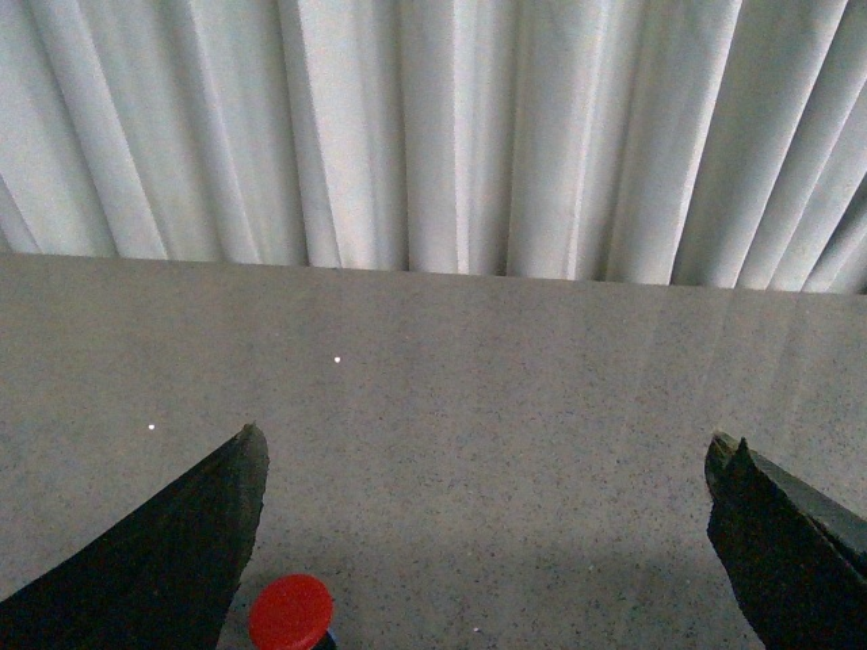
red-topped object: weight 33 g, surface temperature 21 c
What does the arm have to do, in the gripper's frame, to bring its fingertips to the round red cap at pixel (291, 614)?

74 mm to the left, then 166 mm down, then 72 mm forward

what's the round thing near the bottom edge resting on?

it's resting on the grey-brown speckled surface.

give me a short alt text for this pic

a small red-topped object on a speckled grey surface between two dark gripper fingers, with a pale curtain behind.

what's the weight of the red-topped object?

the red-topped object's weight is listed as 33 g.

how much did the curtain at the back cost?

can't tell from a photo

